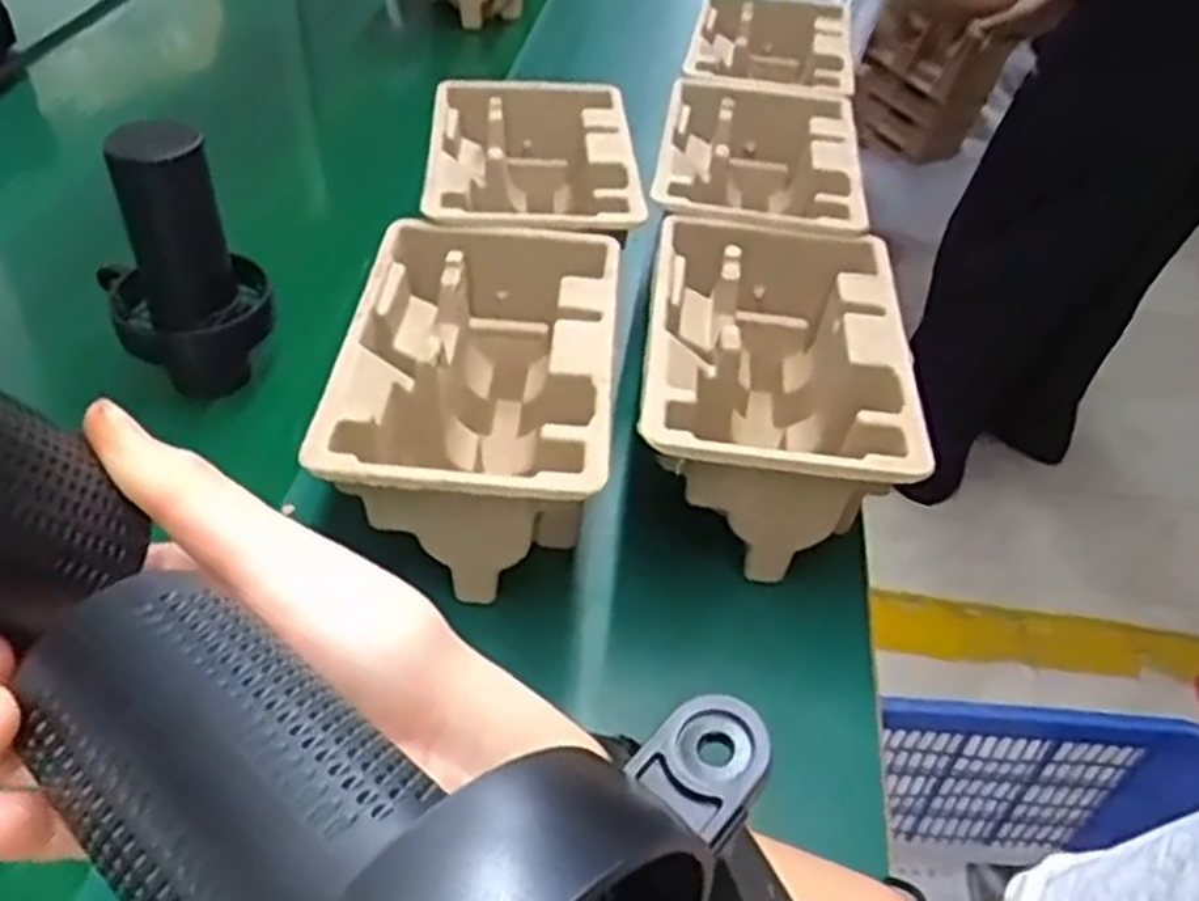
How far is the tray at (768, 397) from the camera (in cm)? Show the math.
Edge pixels: (775, 228), (775, 583)
Actual span ≈ 21.7 cm
Span in the image = 583 − 228 = 355 px
Focal length ≈ 970 px
Depth = focal length × actual span ÷ span in the image = 970 × 21.7 ÷ 355 = 59.3 cm
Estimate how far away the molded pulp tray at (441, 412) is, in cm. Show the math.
Edge pixels: (467, 228), (467, 603)
Actual span ≈ 21.9 cm
Span in the image = 603 − 228 = 375 px
Depth = focal length × actual span ÷ span in the image = 970 × 21.9 ÷ 375 = 56.6 cm
